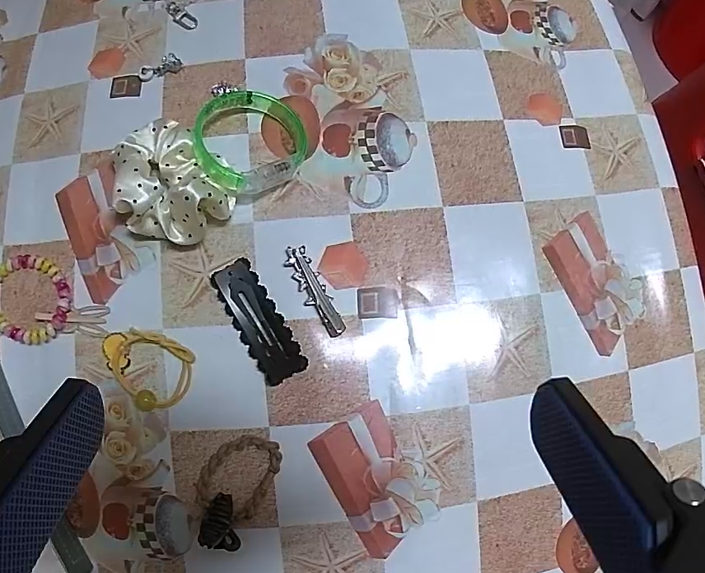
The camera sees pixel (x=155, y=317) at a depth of 12.1 inches.
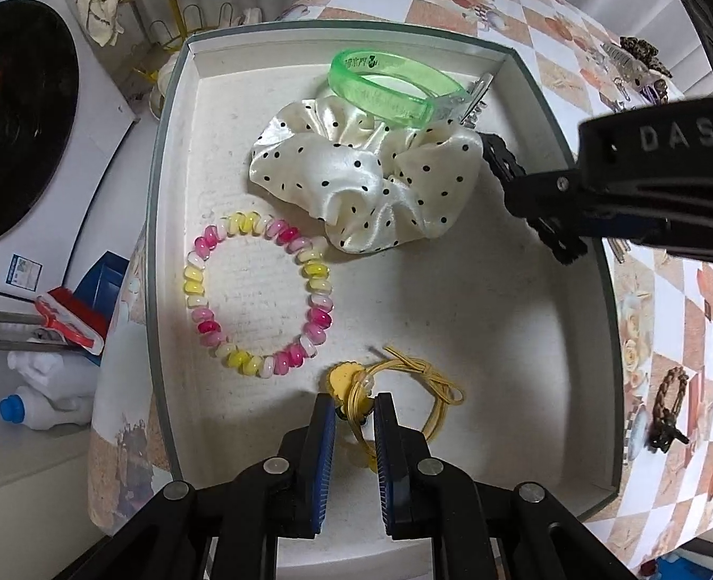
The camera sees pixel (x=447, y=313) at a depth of 5.8 inches.
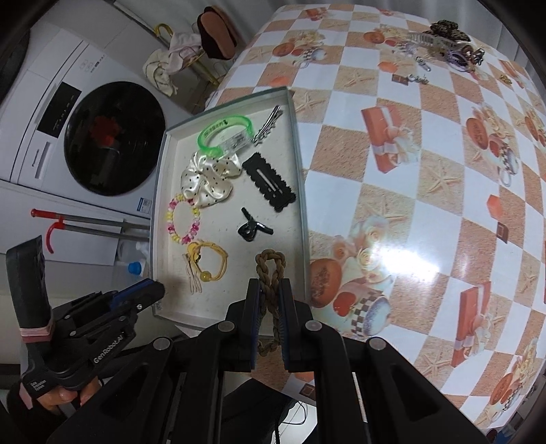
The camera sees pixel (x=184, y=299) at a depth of 10.5 inches.
